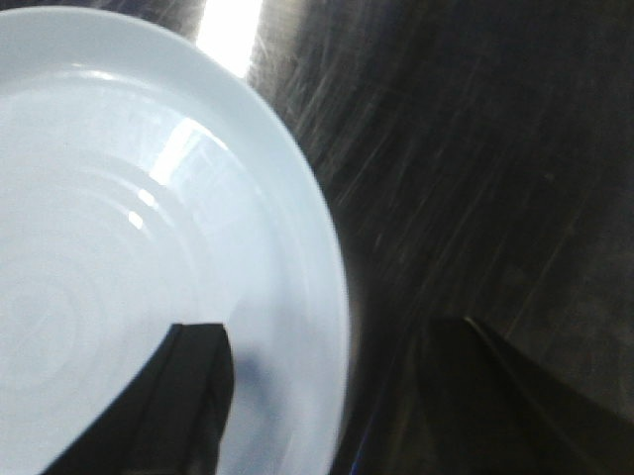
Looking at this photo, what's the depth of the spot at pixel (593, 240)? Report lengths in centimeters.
approximately 13.9cm
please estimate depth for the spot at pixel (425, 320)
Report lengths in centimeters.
approximately 14.0cm
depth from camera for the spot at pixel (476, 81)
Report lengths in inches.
approximately 6.3in
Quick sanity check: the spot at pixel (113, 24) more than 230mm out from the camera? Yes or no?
no
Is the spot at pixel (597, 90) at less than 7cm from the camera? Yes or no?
no
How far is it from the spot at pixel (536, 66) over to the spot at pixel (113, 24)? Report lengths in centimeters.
approximately 13.2cm
